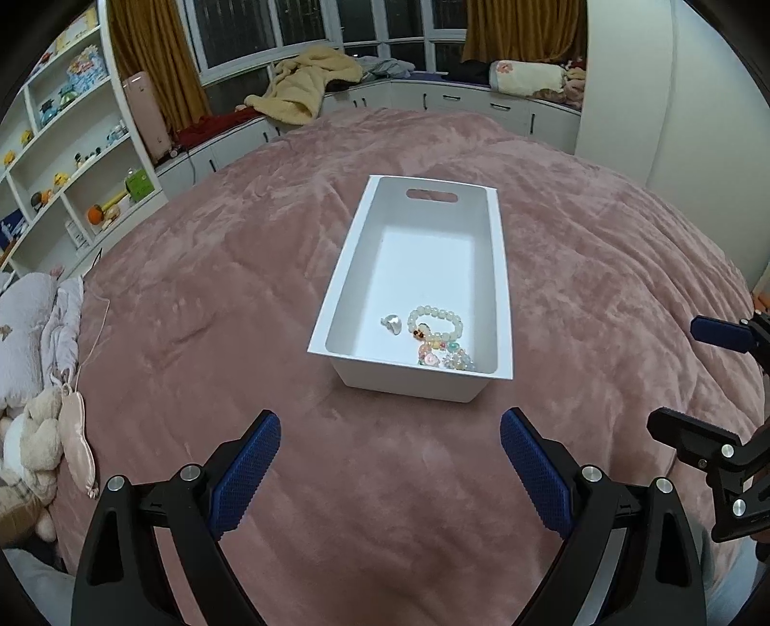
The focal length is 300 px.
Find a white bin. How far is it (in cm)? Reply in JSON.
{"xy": [419, 269], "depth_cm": 42.5}
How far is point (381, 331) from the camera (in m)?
0.38
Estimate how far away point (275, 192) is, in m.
0.62
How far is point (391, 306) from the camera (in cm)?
39.5
